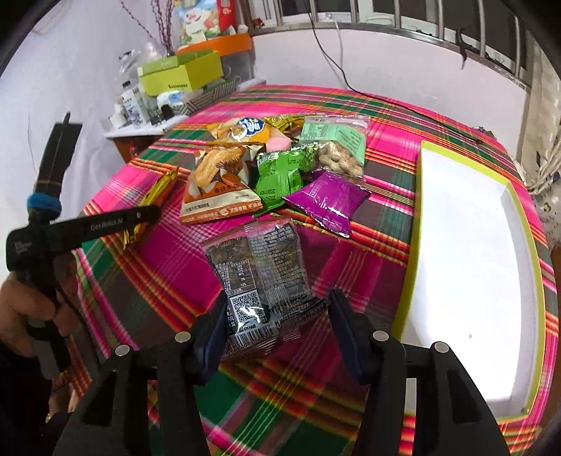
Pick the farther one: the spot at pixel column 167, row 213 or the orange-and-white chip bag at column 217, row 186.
That's the spot at pixel column 167, row 213.
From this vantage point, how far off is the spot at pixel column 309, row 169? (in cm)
Maybe 19.3 cm.
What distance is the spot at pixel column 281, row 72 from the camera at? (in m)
The spot at pixel column 281, row 72 sits about 0.652 m away.
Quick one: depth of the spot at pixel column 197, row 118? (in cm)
About 43.6 cm.
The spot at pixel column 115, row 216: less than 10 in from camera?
yes
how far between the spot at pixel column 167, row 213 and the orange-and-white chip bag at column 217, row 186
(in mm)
92 mm or so.
